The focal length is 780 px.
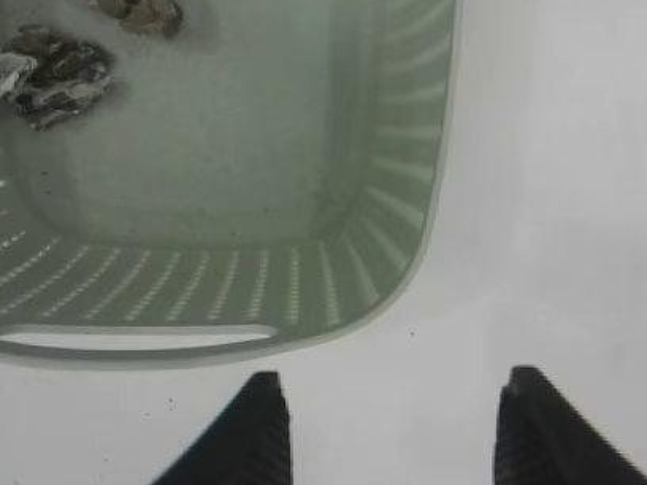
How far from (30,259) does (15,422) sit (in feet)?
0.232

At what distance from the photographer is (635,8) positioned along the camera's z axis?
27.3cm

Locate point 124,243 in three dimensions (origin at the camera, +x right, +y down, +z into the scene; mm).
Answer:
(-69, 0, 280)

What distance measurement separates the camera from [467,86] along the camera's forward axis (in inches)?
10.87

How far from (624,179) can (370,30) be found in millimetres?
108

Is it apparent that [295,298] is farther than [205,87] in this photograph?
No

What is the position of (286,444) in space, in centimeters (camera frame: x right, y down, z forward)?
(-0.5, 2.9, 11.5)

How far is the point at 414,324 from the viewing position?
0.286m

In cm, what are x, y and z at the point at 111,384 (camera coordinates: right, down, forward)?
(-7.5, 5.1, 29.0)

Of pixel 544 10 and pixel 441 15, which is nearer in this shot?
pixel 441 15

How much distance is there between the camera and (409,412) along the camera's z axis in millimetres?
289

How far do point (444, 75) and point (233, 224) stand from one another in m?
0.114

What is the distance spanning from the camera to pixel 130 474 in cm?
29.3

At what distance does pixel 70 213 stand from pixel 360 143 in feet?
0.340

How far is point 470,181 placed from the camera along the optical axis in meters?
0.280

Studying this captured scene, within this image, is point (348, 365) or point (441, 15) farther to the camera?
point (348, 365)

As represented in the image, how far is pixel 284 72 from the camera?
276 mm

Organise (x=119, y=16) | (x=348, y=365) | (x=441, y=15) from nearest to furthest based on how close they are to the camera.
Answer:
(x=441, y=15) → (x=119, y=16) → (x=348, y=365)

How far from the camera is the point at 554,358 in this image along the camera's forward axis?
28.6 centimetres

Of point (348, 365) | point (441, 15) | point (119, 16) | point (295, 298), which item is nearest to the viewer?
point (441, 15)

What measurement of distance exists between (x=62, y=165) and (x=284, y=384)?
0.109 metres

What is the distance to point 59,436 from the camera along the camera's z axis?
292 mm

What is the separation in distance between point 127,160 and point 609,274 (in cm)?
17.9
